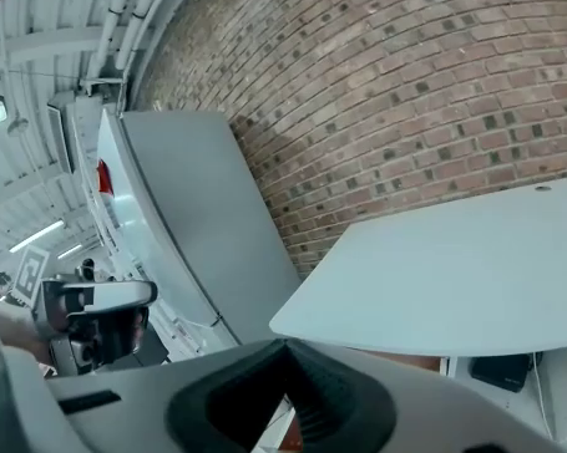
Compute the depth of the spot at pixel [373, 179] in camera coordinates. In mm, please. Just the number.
695

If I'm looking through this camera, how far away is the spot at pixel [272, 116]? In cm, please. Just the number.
82.5

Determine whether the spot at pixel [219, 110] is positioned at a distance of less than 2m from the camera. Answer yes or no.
yes

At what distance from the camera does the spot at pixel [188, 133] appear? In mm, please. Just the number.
705

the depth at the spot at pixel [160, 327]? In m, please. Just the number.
1.273

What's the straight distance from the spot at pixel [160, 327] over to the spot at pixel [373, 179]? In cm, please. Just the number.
182.6

